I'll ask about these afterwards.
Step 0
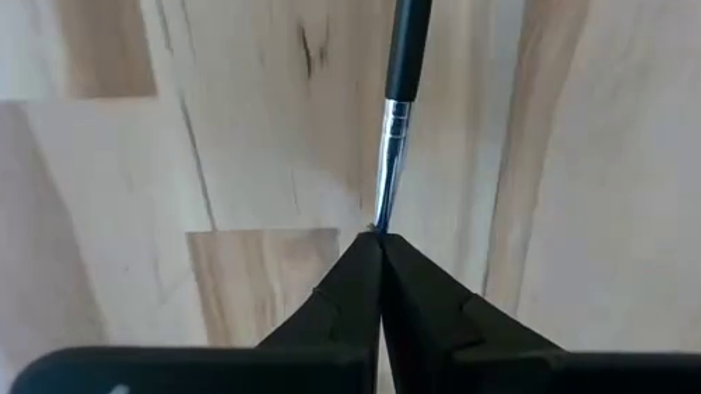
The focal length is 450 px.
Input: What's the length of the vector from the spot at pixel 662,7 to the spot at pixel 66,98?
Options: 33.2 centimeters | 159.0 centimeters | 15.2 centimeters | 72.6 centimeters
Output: 15.2 centimeters
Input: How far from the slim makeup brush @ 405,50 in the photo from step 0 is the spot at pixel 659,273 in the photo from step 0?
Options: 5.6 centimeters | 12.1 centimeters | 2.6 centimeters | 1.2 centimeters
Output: 12.1 centimeters
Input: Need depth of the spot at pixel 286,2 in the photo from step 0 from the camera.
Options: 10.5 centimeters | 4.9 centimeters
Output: 10.5 centimeters
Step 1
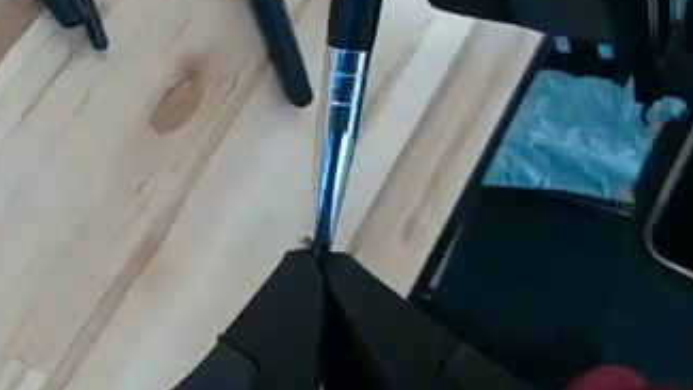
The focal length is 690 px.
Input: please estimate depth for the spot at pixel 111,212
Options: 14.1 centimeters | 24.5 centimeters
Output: 24.5 centimeters
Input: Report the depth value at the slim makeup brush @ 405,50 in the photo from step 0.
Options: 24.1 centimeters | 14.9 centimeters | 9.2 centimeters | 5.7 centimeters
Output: 9.2 centimeters
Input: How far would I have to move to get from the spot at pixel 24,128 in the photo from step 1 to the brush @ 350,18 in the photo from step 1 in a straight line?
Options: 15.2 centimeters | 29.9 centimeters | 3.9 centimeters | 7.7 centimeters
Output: 15.2 centimeters
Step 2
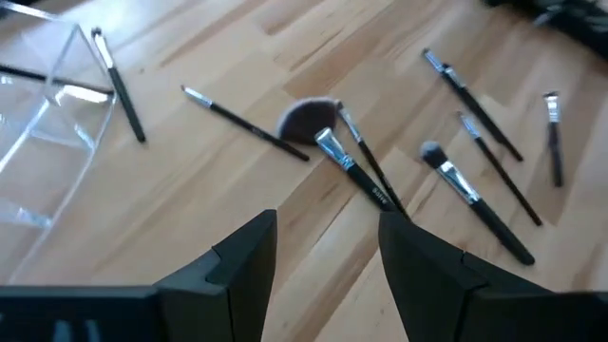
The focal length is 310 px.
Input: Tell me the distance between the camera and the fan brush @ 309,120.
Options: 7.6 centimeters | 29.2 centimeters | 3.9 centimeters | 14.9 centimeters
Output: 29.2 centimeters
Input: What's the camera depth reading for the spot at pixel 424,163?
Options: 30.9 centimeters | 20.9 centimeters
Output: 30.9 centimeters
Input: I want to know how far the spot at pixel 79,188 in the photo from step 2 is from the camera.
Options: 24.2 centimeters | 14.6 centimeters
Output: 24.2 centimeters
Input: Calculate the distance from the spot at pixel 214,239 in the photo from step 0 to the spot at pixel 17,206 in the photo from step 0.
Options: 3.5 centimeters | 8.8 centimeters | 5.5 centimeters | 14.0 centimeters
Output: 5.5 centimeters
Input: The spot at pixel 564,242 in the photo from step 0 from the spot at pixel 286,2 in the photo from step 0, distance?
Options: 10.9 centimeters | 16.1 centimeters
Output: 10.9 centimeters
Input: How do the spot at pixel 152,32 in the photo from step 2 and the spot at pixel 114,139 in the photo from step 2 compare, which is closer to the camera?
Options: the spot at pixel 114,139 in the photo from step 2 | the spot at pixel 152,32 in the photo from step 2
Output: the spot at pixel 114,139 in the photo from step 2
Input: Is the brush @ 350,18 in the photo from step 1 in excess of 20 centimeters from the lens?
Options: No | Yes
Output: No
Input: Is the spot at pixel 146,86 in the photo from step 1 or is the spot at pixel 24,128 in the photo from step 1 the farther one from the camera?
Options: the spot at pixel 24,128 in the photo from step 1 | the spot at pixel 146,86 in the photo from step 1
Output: the spot at pixel 146,86 in the photo from step 1
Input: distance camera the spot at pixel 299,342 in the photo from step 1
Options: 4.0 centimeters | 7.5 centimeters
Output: 7.5 centimeters
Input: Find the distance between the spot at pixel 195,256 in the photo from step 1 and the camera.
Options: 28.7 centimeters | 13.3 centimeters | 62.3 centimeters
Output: 28.7 centimeters
